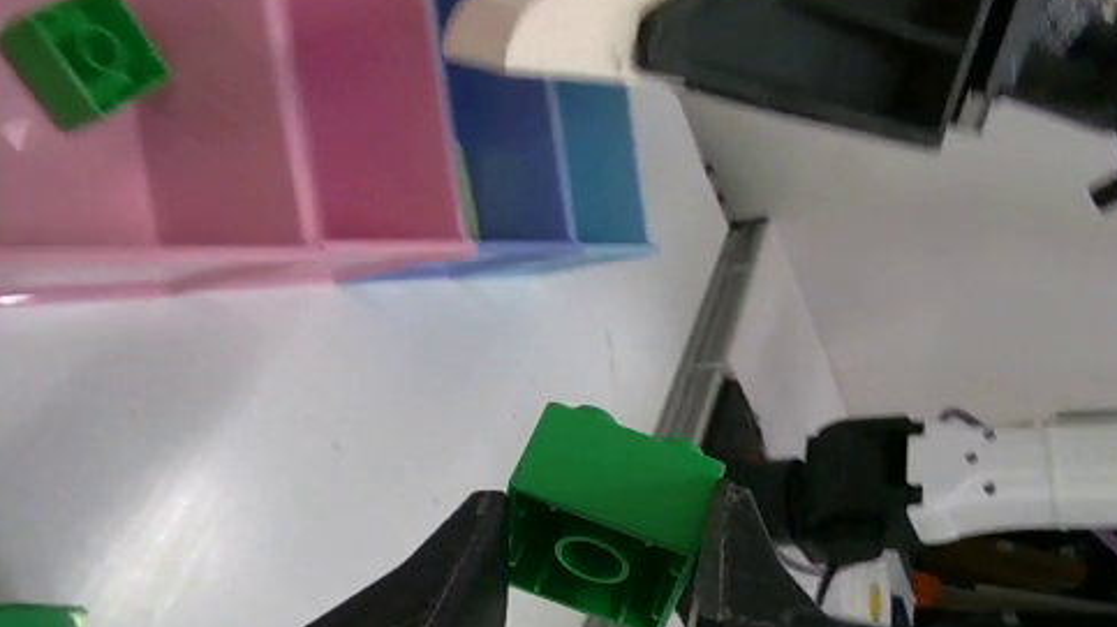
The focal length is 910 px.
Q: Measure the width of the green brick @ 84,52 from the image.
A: 3.7 cm
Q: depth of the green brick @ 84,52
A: 26.2 cm
